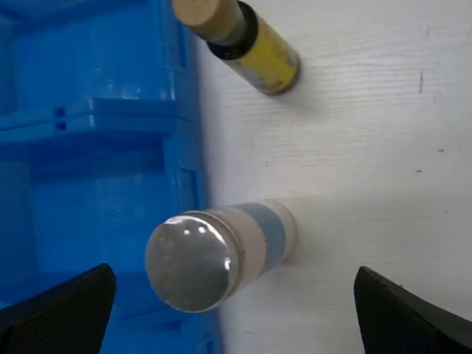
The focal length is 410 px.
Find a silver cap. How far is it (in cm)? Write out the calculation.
Position in the image: (192, 253)
Edges: (178, 216), (209, 309)
Span in the image = √((209 - 178)² + (309 - 216)²) = 98 px
Physical span ≈ 5.5 cm
Distance from the camera = focal length × physical span / span in the image = 410 × 5.5 / 98 = 23.0 cm
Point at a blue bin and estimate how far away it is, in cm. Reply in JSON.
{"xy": [61, 121], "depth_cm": 29.6}
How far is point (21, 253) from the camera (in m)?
0.438
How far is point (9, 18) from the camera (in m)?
0.423
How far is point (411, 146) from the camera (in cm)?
31.8
